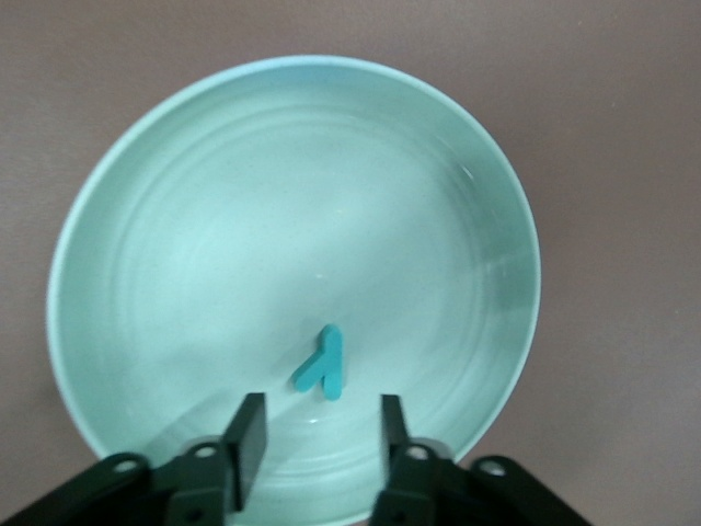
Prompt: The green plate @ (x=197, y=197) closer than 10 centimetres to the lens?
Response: no

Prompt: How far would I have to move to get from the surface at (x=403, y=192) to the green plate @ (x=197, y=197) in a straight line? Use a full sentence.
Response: A straight line from the surface at (x=403, y=192) to the green plate @ (x=197, y=197) would be 8.7 centimetres long.

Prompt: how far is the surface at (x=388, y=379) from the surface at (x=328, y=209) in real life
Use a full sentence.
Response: The distance from the surface at (x=328, y=209) to the surface at (x=388, y=379) is 8.9 centimetres.

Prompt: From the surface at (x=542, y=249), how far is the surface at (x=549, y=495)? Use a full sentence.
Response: A straight line from the surface at (x=542, y=249) to the surface at (x=549, y=495) would be 15.2 centimetres long.

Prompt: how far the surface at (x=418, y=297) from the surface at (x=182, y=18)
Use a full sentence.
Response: The vector from the surface at (x=418, y=297) to the surface at (x=182, y=18) has a length of 15.2 centimetres.

